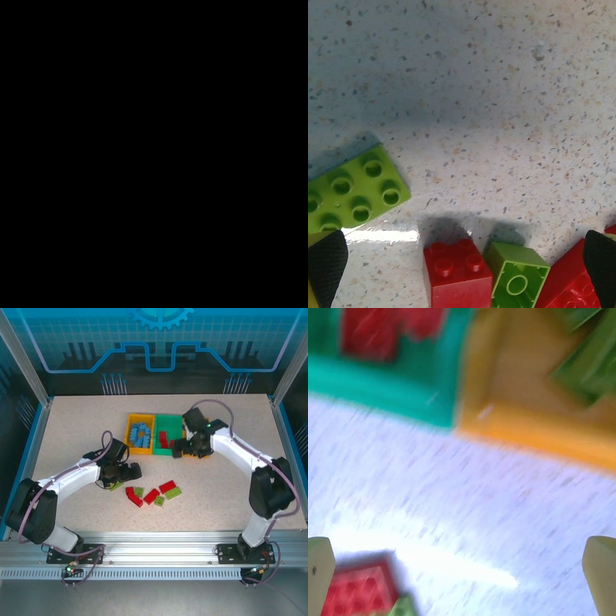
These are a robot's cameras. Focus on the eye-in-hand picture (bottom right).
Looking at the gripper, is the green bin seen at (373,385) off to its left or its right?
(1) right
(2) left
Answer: 2
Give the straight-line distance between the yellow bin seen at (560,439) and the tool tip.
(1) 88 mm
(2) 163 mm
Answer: 1
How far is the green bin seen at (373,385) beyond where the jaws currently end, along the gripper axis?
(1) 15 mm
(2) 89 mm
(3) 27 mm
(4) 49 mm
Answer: 2
